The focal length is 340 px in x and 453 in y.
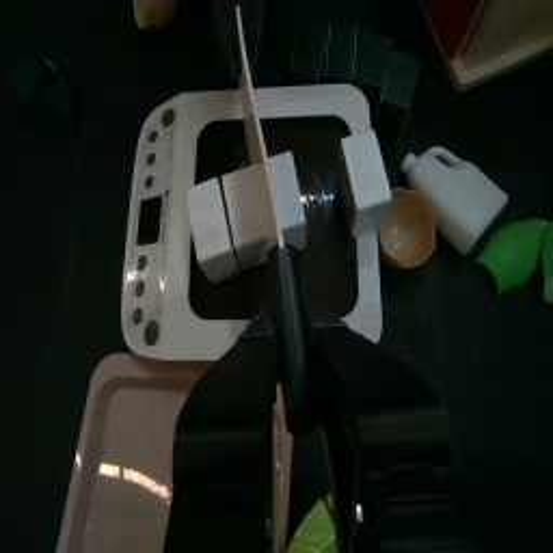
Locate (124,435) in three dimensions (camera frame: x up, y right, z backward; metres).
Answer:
(-0.085, -0.108, -0.237)

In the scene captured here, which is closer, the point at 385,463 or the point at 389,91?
the point at 385,463

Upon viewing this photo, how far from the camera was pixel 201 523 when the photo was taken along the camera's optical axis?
0.07 metres

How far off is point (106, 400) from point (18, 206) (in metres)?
0.15

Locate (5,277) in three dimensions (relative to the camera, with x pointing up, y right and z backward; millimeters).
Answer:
(-2, -218, -269)

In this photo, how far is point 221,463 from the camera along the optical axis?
0.230 feet

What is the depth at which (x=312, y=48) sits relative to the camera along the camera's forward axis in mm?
247

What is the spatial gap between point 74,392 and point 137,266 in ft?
0.28

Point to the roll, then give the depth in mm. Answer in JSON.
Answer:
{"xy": [366, 178], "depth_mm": 195}

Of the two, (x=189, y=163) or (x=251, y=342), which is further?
(x=189, y=163)

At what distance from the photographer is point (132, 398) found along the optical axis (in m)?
0.24

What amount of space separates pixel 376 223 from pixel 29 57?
1.071ft

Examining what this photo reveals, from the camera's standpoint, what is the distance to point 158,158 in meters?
0.25

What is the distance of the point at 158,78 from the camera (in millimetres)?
303

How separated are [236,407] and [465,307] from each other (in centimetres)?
21.6

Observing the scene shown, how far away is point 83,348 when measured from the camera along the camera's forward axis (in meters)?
0.25

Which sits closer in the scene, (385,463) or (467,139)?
(385,463)

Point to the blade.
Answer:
(255, 119)

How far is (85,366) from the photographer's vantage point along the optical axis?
24.9 cm
